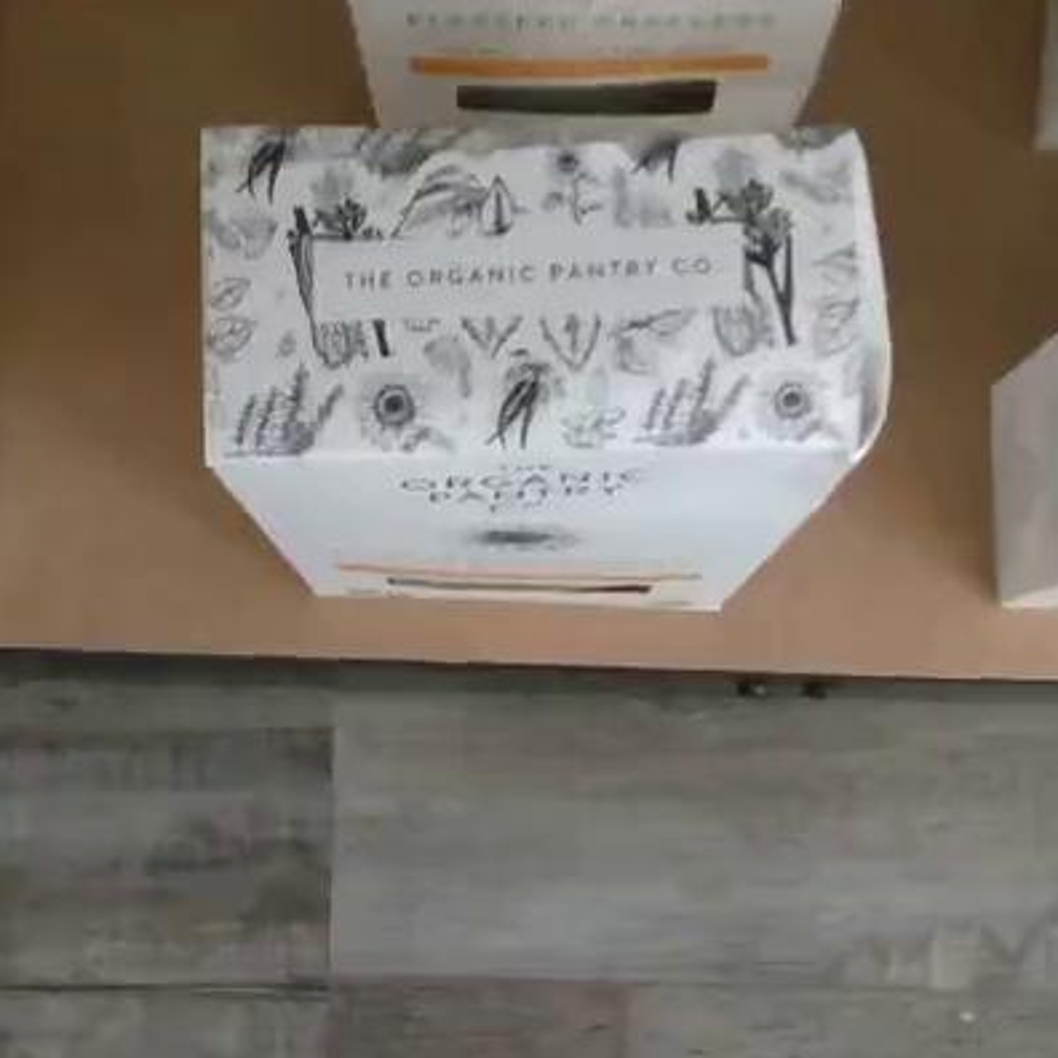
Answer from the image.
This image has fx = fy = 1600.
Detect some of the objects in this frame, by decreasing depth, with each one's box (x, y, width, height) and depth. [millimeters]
- white yellow food box: [353, 0, 489, 134]; 421 mm
- white patterned box: [203, 128, 687, 481]; 289 mm

